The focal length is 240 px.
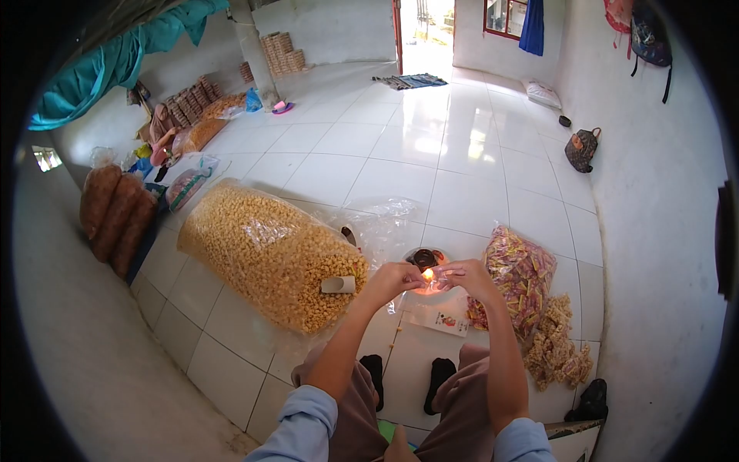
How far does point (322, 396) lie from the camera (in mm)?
285

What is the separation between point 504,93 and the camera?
1871 mm

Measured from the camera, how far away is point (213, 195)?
2.717 ft

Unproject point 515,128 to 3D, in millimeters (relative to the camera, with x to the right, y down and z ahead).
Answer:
(1172, -919, 1528)

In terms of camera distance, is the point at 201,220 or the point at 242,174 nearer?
the point at 201,220

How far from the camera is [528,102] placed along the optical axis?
1713mm

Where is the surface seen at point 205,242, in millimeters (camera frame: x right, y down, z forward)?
(-641, 10, 740)

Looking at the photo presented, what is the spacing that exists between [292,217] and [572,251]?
1.302 meters

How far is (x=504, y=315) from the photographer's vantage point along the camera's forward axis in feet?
1.068

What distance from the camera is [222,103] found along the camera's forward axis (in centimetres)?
225.6

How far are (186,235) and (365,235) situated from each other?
2.647ft

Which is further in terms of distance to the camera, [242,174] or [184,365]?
[242,174]

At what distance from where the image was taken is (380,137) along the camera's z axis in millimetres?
1453

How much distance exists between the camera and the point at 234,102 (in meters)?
2.290

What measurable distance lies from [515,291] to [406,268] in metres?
0.561

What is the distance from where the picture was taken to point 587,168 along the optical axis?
1100 mm

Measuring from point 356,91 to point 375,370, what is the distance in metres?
2.175

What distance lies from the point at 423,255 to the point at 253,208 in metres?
0.655

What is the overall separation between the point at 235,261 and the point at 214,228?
165 millimetres

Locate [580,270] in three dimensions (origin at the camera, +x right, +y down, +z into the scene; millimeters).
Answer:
(1012, 149, 814)
